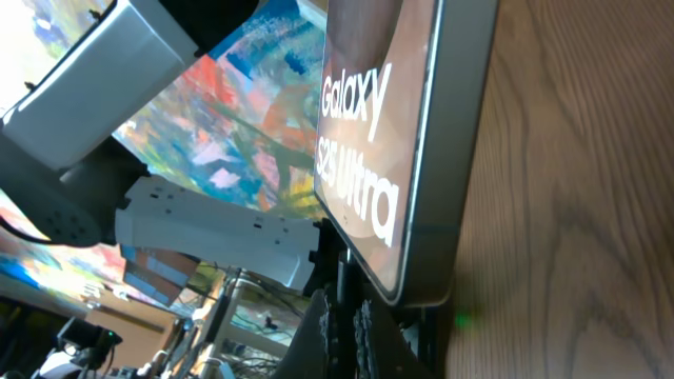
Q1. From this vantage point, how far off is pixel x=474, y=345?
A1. ~341 mm.

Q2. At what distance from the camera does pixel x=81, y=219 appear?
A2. ~296 mm.

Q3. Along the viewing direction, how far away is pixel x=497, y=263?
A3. ~364 mm.

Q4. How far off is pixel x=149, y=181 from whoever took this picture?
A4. ~343 mm.

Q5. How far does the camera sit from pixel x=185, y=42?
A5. ~222 mm.

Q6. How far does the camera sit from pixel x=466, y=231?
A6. ~430 mm.

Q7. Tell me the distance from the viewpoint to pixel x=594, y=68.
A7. ~372 mm.

